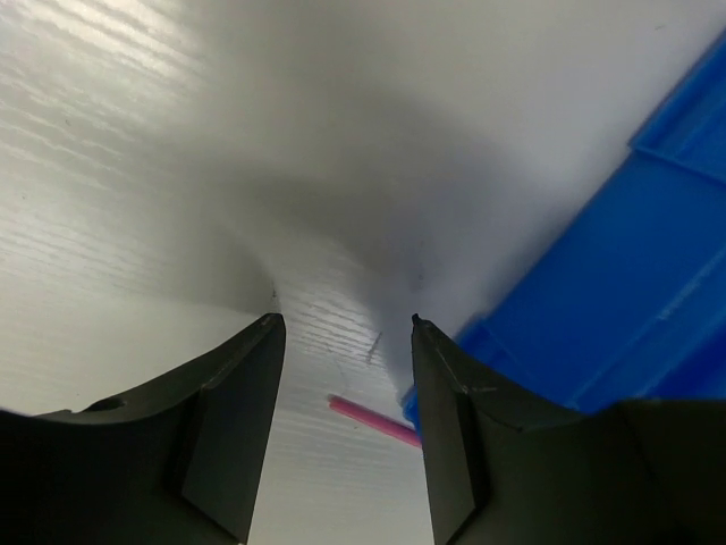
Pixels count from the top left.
Estimate the distance between the camera and the surface at <631, 237>. Give it in inches. Round it.
Answer: around 5in
Estimate the distance between the camera and the surface at <382, 241>. Give it in inches. Round it.
Answer: around 6in
Estimate the distance between the camera and the surface at <321, 481>. Give it in inches. Round it.
Answer: around 8in
Estimate the distance between the camera and the surface at <390, 379>. Give it in inches. Round it.
Answer: around 7in
Estimate the distance between the camera and the surface at <50, 26>. Give it in inches. Round it.
Answer: around 4in
Estimate the distance between the camera and the surface at <414, 183>. Give it in inches. Round it.
Answer: around 6in
